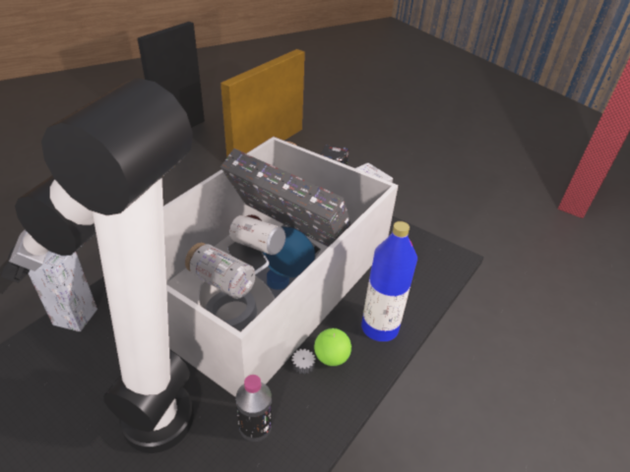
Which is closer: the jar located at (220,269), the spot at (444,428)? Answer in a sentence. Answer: In the comparison between the jar located at (220,269) and the spot at (444,428), the closer to the camera is the jar located at (220,269).
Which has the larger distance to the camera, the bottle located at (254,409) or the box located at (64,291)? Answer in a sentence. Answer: Between the bottle located at (254,409) and the box located at (64,291), the greater distance from the camera belongs to the box.
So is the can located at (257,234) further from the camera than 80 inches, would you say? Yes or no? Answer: no
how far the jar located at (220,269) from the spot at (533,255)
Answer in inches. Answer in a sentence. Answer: The direct distance between the jar located at (220,269) and the spot at (533,255) works out to 75 inches.
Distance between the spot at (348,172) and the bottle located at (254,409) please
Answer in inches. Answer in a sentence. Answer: The distance of the spot at (348,172) from the bottle located at (254,409) is about 26 inches.
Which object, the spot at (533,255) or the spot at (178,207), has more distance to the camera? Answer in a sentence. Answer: Of the spot at (533,255) and the spot at (178,207), the more remote from the camera is the spot at (533,255).
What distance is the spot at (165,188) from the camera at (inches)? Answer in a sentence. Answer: The camera sees the spot at (165,188) at a depth of 106 inches.
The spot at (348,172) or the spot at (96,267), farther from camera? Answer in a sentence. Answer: Checking the spot at (348,172) against the spot at (96,267), the farther from the camera turns out to be the spot at (96,267).
